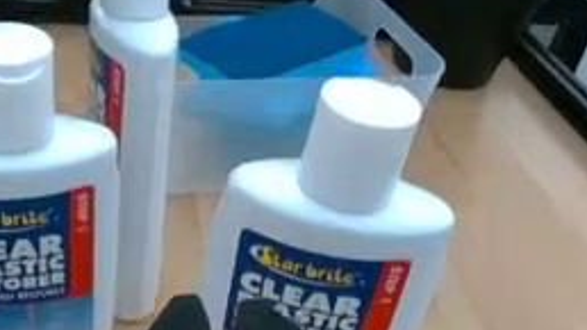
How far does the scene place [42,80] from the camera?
0.635 ft

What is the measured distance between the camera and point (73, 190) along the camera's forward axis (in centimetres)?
21.2

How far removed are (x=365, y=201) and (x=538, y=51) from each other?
20.11 inches

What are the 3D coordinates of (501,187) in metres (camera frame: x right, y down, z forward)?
(0.134, 0.016, 0.518)

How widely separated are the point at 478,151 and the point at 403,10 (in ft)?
0.443

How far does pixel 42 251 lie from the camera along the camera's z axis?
21.9 cm

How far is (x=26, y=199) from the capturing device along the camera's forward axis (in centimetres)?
20.5

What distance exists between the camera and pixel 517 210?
1.637 ft

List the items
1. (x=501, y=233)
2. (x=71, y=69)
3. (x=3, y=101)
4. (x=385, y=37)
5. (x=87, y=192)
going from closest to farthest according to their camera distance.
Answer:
(x=3, y=101) → (x=87, y=192) → (x=501, y=233) → (x=71, y=69) → (x=385, y=37)

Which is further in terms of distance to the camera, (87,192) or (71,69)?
(71,69)

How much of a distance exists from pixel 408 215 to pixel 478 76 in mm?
431

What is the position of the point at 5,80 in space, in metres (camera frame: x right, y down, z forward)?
(-0.076, -0.023, 0.187)

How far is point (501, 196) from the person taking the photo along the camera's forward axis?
0.511 metres

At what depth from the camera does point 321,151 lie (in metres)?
0.202

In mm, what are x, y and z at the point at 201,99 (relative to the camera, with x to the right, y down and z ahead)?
(-51, -36, 402)

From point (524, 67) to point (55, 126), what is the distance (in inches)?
20.98

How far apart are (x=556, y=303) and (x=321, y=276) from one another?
0.254 meters

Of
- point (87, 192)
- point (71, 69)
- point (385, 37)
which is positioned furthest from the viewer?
point (385, 37)

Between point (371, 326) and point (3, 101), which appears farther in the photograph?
point (371, 326)

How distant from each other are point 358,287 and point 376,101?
0.055m

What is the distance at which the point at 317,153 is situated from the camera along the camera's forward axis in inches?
8.04

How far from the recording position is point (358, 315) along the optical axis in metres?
0.227

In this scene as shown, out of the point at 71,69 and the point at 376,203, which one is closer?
the point at 376,203
